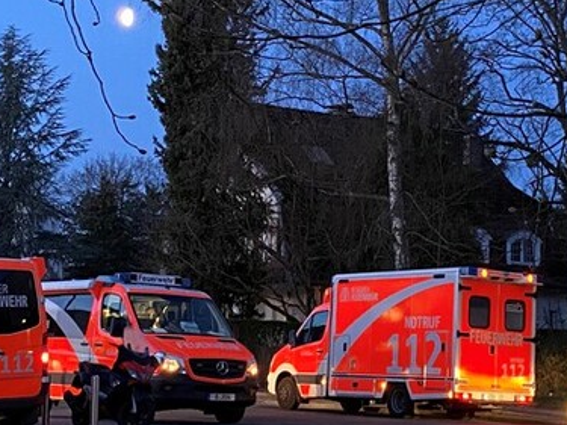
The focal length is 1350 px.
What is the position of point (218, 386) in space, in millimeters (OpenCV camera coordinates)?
(-1127, 3032, 23585)

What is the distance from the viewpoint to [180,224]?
4025cm

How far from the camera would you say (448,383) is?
83.7 feet

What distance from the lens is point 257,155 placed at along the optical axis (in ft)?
118

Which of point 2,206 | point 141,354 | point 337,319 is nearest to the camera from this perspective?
point 141,354

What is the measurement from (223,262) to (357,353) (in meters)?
13.4

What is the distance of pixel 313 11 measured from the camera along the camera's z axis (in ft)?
17.1

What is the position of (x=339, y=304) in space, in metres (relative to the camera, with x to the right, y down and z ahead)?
(1.18, 1.94, 28.31)

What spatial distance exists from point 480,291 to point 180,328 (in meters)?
5.86

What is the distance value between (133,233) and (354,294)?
1036 inches

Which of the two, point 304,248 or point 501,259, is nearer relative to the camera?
point 304,248

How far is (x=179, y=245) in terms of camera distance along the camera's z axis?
40873 mm

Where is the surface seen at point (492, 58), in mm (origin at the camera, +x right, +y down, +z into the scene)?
(1151, -852, 7387)

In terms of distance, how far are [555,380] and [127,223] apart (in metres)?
23.9

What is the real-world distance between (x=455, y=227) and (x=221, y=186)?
663cm

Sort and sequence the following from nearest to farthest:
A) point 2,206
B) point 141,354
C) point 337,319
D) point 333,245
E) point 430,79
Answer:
point 430,79 → point 141,354 → point 337,319 → point 333,245 → point 2,206

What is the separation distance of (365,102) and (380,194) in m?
4.06

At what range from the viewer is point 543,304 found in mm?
52956

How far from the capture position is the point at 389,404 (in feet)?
89.5

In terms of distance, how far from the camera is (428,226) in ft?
114

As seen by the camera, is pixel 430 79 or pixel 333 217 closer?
pixel 430 79

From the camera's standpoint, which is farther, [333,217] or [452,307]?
[333,217]

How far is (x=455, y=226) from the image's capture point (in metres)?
35.9
